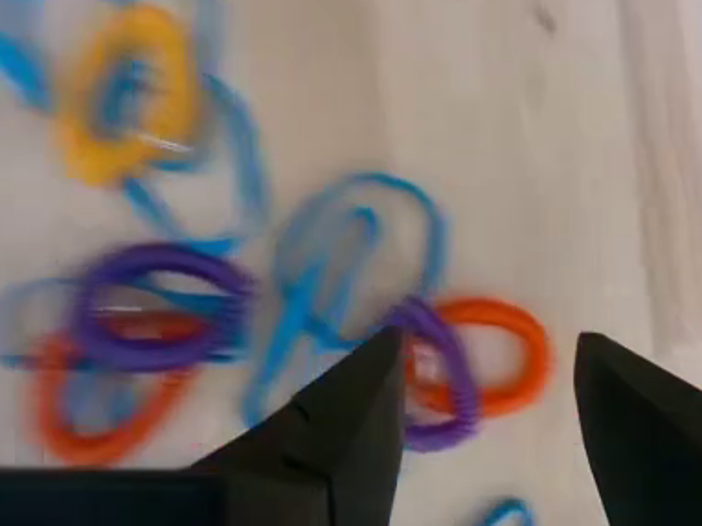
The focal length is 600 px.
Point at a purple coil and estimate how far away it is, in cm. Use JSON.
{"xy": [135, 262], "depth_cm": 18.3}
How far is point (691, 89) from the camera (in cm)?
23.9
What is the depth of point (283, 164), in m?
0.20
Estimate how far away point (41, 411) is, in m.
0.18
